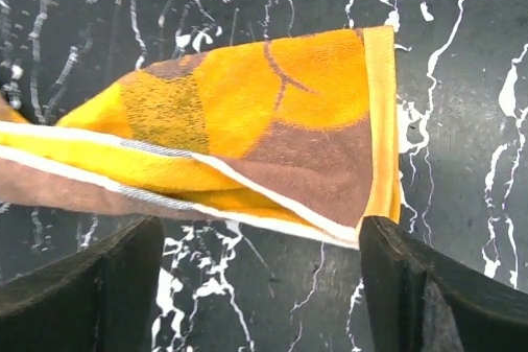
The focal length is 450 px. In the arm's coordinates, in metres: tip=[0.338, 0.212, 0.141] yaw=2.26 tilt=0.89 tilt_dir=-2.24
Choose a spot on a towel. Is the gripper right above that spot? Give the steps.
Towel: pixel (240, 134)
Spot straight below the gripper: (311, 201)
Gap right in the picture: about -0.046 m
Gap up in the picture: about 0.038 m
Picture right, in the arm's axes = (cos(yaw), sin(yaw)) = (cos(2.26), sin(2.26)) = (-0.636, 0.772)
Picture up, in the arm's axes = (-sin(yaw), cos(yaw)) = (-0.772, -0.636)
Move = gap right * picture right + gap up * picture up = -0.046 * (-0.636, 0.772) + 0.038 * (-0.772, -0.636) = (0.000, -0.060) m
Goal = tip + move = (0.338, 0.212) + (0.000, -0.060) = (0.338, 0.152) m
Distance to move = sqrt(0.000^2 + (-0.060)^2) = 0.060 m
Lined up (within 0.02 m)? 0.060 >= 0.02, so no
